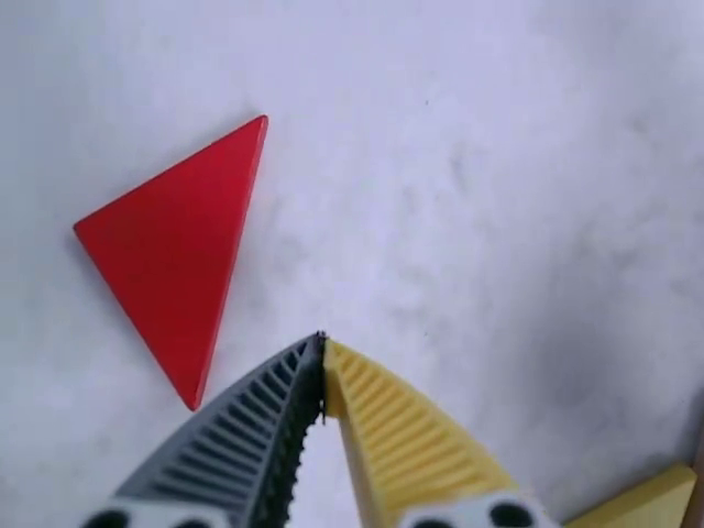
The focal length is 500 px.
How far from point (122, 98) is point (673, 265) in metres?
0.187

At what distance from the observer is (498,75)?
6.43 inches

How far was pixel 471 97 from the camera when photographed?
0.535ft

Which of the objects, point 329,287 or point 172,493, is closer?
point 172,493

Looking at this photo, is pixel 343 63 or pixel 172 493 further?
pixel 343 63

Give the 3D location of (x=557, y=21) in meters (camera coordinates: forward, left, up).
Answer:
(0.164, -0.068, 0.080)

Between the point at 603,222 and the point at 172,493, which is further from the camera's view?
the point at 603,222

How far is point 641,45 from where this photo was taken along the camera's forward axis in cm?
16.5

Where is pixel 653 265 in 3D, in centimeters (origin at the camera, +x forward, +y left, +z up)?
(16.4, -9.9, 0.0)

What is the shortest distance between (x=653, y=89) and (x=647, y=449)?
0.118 meters

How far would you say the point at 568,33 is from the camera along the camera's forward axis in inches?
6.48

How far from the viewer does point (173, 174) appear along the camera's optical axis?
148 millimetres

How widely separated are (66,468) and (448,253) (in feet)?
0.455

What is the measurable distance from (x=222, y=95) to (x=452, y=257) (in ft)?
0.298

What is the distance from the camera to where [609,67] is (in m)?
0.165

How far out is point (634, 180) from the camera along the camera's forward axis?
0.164 m

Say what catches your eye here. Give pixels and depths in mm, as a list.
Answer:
- red triangle (172,259): 149 mm

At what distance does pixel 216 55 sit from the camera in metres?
0.161
